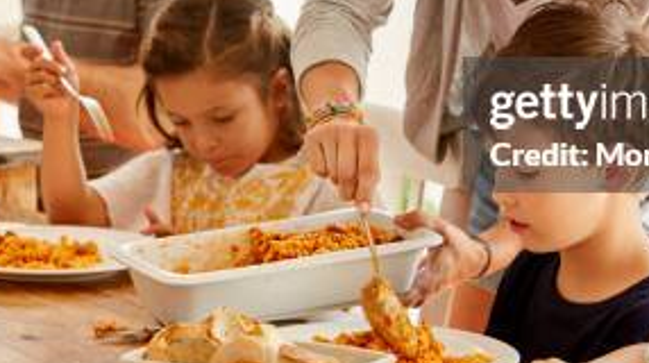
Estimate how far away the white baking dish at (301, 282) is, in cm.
282.1
